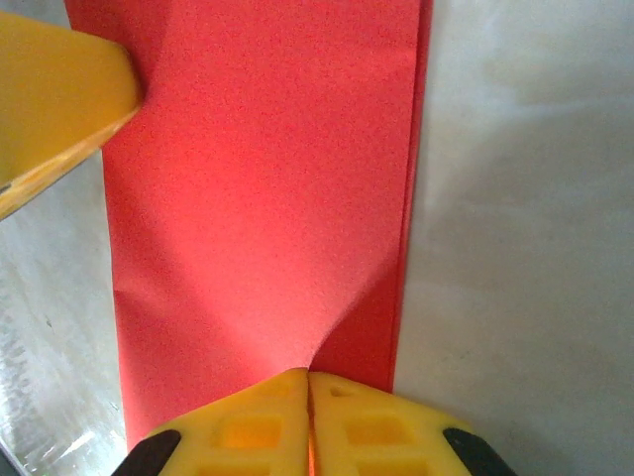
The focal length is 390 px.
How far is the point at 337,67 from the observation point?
0.214 ft

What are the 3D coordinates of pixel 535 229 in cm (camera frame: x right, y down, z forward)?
(3.1, -0.2, 5.6)

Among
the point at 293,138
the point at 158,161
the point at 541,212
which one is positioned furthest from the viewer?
the point at 158,161

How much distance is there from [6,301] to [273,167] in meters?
0.226

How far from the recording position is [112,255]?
130 millimetres

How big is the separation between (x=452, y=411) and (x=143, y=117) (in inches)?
3.84

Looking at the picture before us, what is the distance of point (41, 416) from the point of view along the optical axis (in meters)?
0.248

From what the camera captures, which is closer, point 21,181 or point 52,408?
point 21,181

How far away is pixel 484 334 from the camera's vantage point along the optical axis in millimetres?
64

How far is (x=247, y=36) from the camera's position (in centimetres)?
7.4

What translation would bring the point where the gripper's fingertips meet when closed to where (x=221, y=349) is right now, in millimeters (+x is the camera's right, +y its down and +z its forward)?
(-27, -6, 14)

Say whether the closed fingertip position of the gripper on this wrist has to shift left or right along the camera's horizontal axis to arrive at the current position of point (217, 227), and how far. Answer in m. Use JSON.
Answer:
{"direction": "left", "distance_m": 0.025}

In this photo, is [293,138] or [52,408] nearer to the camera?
[293,138]

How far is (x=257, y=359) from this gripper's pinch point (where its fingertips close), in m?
0.018

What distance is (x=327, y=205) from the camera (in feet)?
0.245

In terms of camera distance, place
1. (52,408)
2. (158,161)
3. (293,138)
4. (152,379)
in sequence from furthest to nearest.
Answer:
(52,408) → (152,379) → (158,161) → (293,138)

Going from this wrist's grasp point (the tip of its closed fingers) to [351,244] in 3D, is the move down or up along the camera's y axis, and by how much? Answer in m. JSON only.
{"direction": "up", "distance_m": 0.035}

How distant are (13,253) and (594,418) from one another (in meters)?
0.233

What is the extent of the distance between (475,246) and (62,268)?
163mm

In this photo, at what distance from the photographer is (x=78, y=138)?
8.2 cm

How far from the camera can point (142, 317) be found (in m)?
0.129

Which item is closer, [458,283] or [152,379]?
[458,283]

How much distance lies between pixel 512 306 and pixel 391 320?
2.2 centimetres

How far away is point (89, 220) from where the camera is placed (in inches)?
5.26

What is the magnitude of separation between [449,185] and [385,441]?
1.87 inches

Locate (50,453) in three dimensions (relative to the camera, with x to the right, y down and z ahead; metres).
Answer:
(-0.182, 0.144, 0.262)

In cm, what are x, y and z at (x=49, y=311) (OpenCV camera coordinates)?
(-12.8, 3.3, 18.4)
